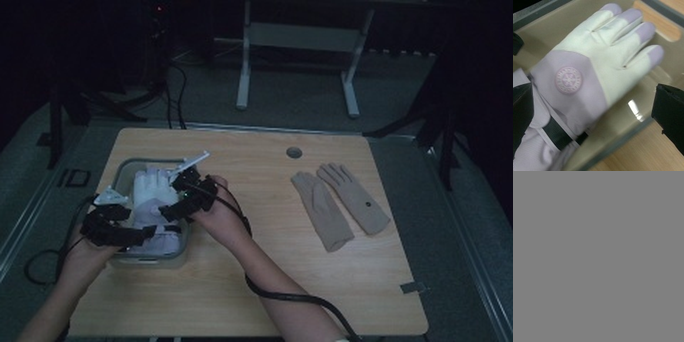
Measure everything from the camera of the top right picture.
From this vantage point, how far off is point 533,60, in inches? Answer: I'd estimate 9.5in.
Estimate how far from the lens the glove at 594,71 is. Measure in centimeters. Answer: Estimated at 17.0cm.
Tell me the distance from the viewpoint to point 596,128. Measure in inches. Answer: I'd estimate 8.5in.
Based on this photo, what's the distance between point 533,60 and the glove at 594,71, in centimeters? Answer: That's roughly 12.7cm.
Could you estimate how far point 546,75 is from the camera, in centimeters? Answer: Approximately 16.3cm.
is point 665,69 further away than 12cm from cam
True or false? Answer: True.
